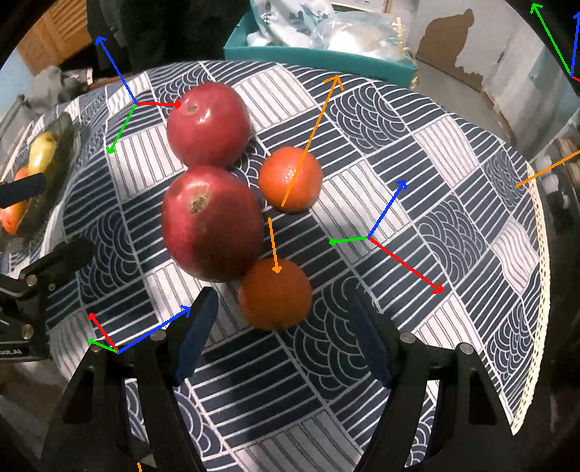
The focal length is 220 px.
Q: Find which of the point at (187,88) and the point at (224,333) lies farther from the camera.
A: Between the point at (187,88) and the point at (224,333), the more distant from the lens is the point at (187,88).
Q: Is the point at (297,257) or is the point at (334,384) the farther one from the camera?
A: Comparing the point at (297,257) with the point at (334,384), the object at greater depth is the point at (297,257).
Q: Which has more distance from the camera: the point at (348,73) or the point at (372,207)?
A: Of the point at (372,207) and the point at (348,73), the more remote from the camera is the point at (348,73).
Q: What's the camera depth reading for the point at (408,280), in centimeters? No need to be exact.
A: The camera is separated from the point at (408,280) by 15 centimetres.
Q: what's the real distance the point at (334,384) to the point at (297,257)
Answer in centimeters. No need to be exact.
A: Taking depth into account, the point at (334,384) and the point at (297,257) are 10 centimetres apart.
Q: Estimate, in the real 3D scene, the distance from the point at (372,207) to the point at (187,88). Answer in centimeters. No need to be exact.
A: Between the point at (372,207) and the point at (187,88), the distance is 25 centimetres.
